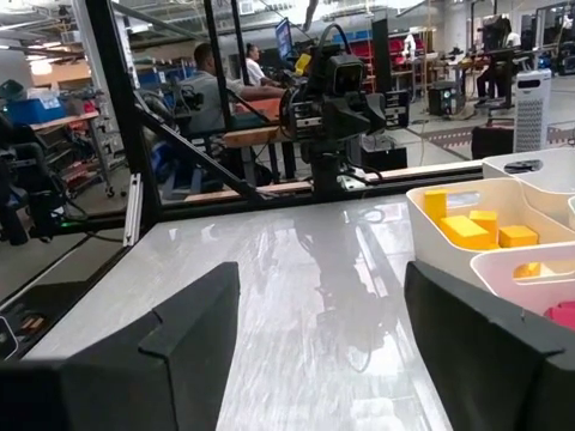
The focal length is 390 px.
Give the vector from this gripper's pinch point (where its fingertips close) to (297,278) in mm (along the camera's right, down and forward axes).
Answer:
(4, 63, 396)

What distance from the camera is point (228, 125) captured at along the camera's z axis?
6.539 feet

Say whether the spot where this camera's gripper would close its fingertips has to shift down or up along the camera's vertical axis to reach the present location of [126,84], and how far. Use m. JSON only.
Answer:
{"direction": "up", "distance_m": 0.259}

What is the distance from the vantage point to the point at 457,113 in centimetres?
415.7

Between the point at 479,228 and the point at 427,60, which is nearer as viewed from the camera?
the point at 479,228

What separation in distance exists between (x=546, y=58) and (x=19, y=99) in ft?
14.75

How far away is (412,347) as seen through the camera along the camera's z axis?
353 millimetres

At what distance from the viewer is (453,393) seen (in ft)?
0.27

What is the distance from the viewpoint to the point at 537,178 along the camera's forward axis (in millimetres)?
598

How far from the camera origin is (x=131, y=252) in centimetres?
69.7

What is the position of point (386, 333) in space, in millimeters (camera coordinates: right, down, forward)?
(95, 113, 375)

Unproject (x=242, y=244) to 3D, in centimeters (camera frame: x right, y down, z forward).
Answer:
(-7.4, 4.8, 64.3)

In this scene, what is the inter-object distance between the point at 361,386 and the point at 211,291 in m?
0.27

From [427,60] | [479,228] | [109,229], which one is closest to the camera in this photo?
[479,228]

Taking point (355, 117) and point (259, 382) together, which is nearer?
point (259, 382)

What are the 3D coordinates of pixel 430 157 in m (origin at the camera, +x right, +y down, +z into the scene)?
(1.082, -0.439, 2.963)

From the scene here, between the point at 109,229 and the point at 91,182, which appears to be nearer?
the point at 109,229

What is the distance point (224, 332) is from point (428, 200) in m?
0.45

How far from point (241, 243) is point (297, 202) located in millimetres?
200

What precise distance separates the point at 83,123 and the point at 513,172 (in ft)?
12.39

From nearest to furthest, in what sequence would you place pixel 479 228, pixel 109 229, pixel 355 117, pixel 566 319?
pixel 566 319 < pixel 479 228 < pixel 355 117 < pixel 109 229

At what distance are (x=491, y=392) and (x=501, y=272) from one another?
290 millimetres

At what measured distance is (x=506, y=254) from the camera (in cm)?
32.0

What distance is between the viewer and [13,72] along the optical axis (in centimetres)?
429.7

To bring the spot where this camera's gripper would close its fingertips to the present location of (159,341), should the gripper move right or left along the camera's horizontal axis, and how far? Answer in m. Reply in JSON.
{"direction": "left", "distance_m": 0.030}

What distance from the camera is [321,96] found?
57.5cm

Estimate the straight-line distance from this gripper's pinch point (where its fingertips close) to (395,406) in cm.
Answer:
23.4
